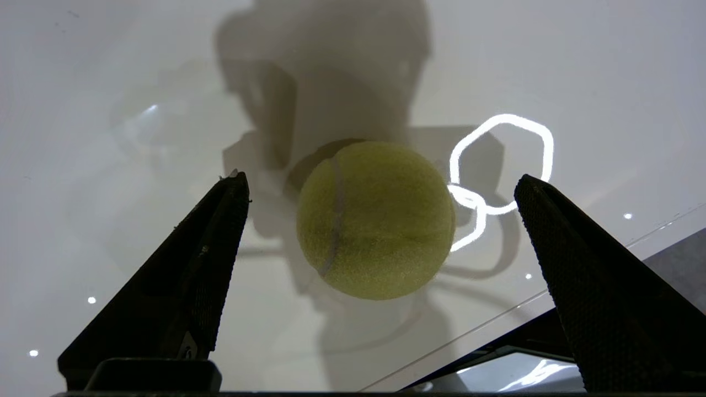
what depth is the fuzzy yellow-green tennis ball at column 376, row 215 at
about 12.0 centimeters
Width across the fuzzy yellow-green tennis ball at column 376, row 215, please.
about 5.6 centimeters
